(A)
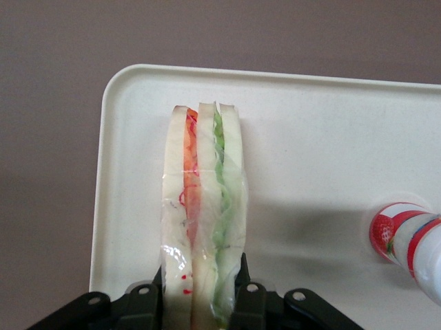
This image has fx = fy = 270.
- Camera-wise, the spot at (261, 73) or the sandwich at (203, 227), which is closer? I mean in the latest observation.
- The sandwich at (203, 227)
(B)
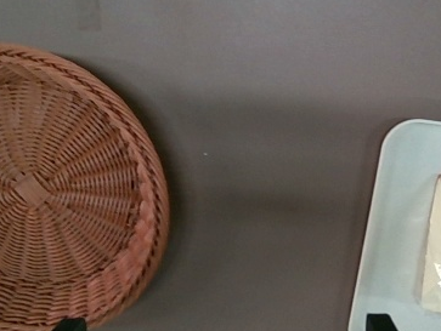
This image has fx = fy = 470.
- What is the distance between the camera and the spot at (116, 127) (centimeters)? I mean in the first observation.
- 23.1cm
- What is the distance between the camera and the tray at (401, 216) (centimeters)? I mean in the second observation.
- 46.9cm
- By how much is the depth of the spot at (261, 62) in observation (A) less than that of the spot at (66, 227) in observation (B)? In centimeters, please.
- 29.1cm
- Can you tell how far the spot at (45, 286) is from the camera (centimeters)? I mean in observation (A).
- 25.1cm
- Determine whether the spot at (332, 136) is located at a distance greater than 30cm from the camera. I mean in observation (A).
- No
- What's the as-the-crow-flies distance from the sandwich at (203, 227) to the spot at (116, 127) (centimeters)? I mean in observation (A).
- 14.8cm
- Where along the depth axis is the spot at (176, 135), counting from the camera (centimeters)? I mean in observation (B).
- 48.0cm
